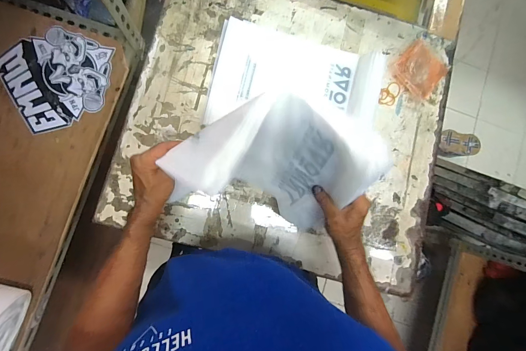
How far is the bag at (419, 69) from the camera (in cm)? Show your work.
Edges: (435, 50), (401, 88)
True span ≈ 12.2 cm
Span in the image = sqrt((435 - 401)^2 + (88 - 50)^2) = 51 px
Focal length ≈ 270 px
Depth = focal length * true span / span in the image = 270 * 12.2 / 51 = 64.6 cm
